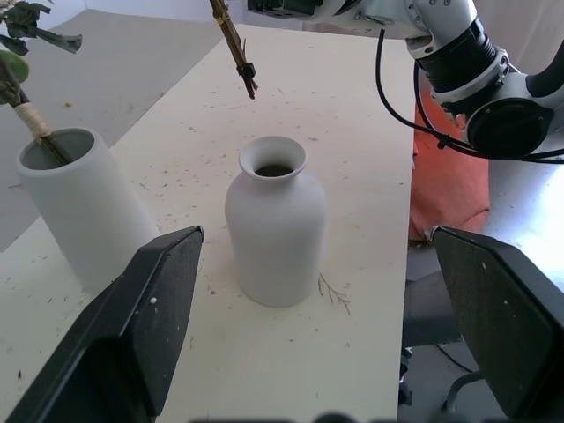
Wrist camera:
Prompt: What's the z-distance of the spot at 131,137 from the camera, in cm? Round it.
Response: 48 cm, roughly.

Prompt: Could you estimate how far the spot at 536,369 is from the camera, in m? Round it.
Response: Looks like 0.06 m.

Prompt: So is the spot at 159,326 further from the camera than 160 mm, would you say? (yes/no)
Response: no

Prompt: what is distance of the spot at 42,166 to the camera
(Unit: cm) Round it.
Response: Roughly 24 cm.

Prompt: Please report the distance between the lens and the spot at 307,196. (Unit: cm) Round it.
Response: About 24 cm from the camera.

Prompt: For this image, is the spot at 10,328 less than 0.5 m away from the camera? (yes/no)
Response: yes

